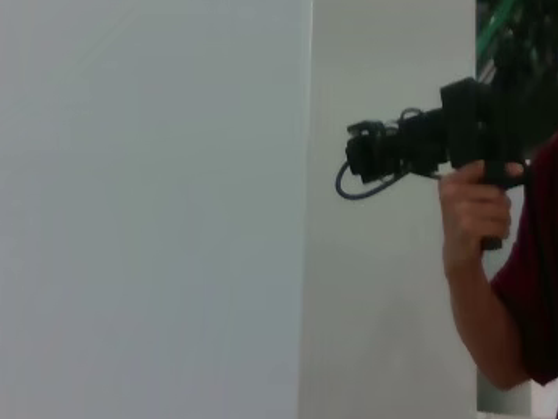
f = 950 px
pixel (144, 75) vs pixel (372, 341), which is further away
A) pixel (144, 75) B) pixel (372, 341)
B
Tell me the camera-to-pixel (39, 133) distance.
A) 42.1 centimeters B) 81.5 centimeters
B
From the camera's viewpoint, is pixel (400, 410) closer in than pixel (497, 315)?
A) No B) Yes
A
